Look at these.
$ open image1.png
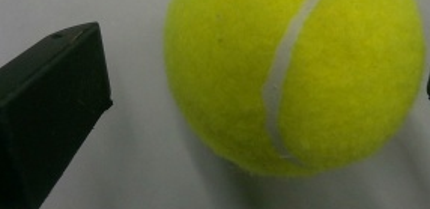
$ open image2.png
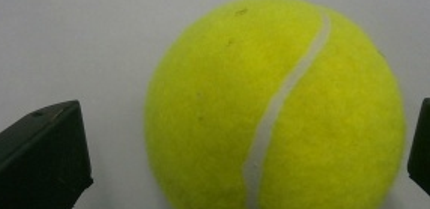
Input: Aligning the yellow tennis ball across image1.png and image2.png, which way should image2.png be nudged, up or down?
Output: up
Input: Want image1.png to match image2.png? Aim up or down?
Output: up
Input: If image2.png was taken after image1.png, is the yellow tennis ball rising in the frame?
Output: no
